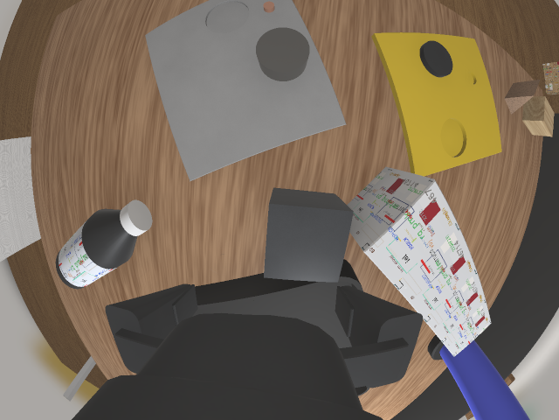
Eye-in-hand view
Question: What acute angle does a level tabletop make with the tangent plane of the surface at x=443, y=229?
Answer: Around 0 degrees

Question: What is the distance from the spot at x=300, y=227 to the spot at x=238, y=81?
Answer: Around 12.6 cm

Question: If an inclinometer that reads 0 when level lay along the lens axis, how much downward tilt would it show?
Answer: Around 74 degrees

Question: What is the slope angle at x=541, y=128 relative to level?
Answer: Around 89 degrees

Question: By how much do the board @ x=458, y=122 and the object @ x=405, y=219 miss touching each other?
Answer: Around 1.5 cm

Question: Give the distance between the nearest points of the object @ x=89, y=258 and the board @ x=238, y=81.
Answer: Around 5.2 cm

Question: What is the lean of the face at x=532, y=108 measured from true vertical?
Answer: Around 0 degrees

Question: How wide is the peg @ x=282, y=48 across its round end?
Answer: Around 3.9 cm

